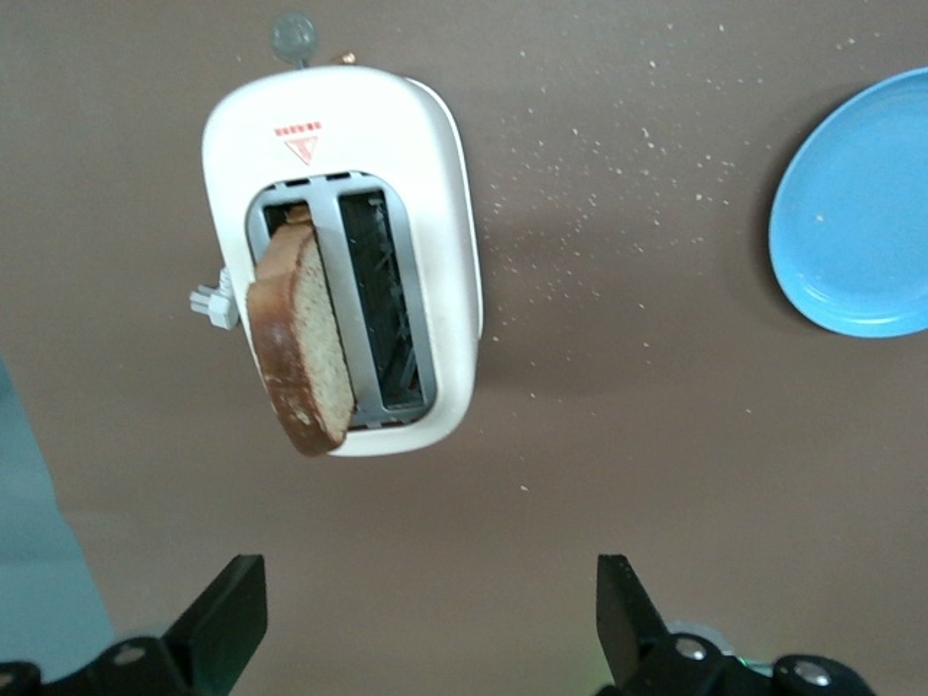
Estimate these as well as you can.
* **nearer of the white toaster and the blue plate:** The white toaster
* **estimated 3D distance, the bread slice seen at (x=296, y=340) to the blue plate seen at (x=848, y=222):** 432 mm
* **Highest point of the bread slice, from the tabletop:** 241 mm
